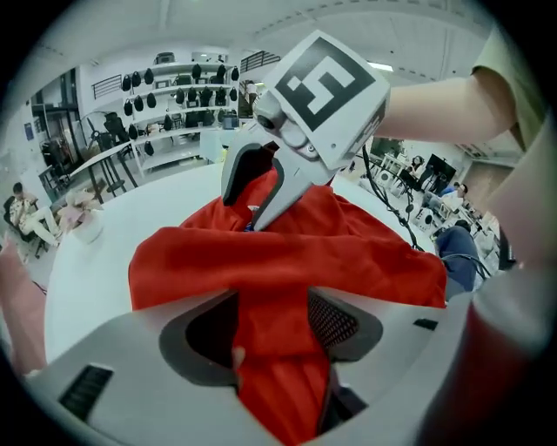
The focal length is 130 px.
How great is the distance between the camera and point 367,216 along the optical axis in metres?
0.227

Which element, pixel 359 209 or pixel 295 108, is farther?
pixel 359 209

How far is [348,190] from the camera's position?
0.339 m

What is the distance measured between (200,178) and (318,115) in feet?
1.005

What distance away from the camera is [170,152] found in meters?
2.136

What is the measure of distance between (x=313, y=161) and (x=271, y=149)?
2.18 inches

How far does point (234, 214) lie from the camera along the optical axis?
6.94 inches

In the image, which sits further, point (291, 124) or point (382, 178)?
point (382, 178)

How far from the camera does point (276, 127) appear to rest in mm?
98

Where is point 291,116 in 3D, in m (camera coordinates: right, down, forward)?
(0.011, -0.080, 0.083)

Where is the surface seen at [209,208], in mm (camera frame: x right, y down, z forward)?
(-103, -22, 189)

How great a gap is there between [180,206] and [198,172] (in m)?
0.147

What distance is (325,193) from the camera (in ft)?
0.765

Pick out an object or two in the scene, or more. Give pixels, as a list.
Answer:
- red cloth [286,253]

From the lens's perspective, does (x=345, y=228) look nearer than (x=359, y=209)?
Yes

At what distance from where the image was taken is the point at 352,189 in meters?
0.347

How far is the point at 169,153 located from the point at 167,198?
302.2 centimetres

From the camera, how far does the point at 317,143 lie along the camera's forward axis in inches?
3.23
